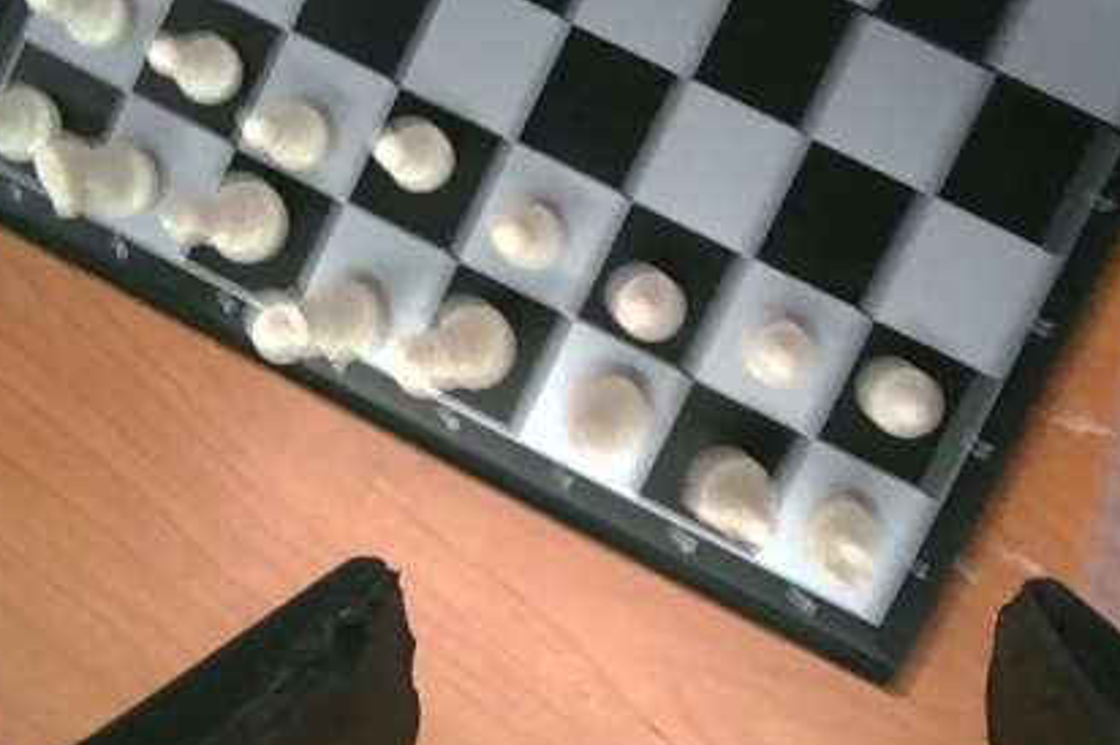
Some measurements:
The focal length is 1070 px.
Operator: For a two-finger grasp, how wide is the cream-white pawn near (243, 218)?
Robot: 2 cm
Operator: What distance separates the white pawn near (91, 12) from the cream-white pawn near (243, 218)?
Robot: 6 cm
